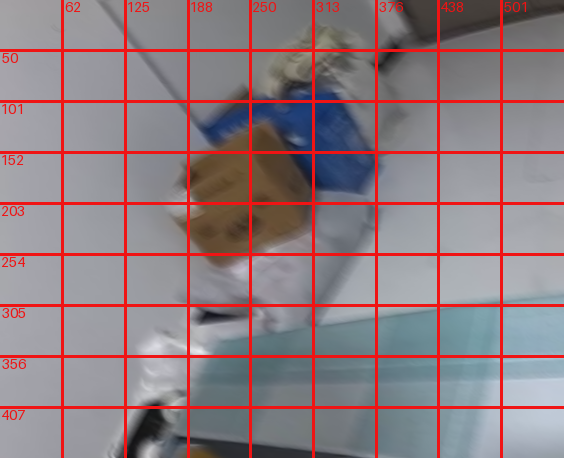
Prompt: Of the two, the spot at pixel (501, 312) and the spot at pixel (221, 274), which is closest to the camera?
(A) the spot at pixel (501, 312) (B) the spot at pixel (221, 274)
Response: A

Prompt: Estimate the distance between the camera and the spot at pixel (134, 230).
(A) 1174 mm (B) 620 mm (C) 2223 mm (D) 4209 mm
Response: A

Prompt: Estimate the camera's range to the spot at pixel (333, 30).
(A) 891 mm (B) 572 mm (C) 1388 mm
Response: C

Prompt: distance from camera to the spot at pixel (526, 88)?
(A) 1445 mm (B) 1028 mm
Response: A

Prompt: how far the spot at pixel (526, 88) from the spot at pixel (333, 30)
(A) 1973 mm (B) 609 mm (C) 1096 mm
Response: B

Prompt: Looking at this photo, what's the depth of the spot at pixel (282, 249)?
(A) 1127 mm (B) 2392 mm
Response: A

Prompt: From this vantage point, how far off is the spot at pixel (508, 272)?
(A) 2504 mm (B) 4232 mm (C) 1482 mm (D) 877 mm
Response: D

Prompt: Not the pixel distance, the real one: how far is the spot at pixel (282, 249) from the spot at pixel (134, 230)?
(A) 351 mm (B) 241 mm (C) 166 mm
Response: A

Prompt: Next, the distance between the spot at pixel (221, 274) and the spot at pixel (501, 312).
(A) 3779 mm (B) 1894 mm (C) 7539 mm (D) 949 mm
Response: D

